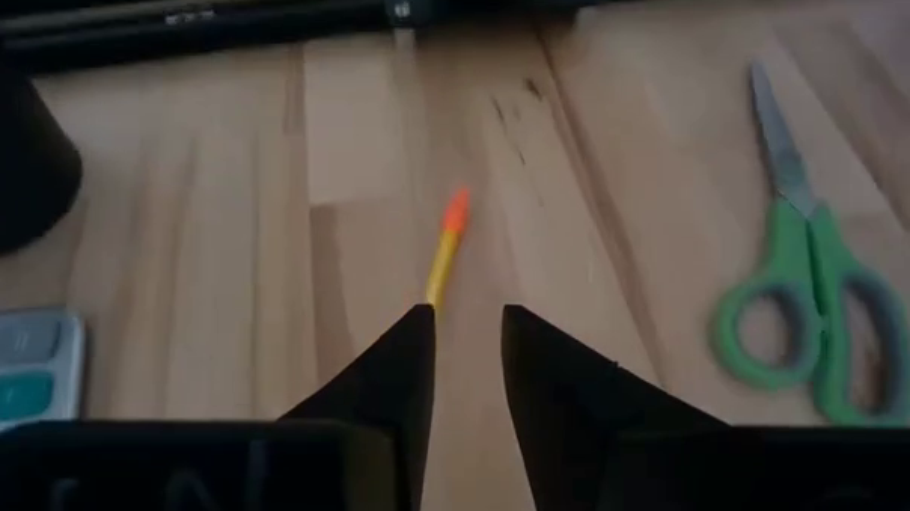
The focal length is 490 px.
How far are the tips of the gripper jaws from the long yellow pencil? 5.1 inches
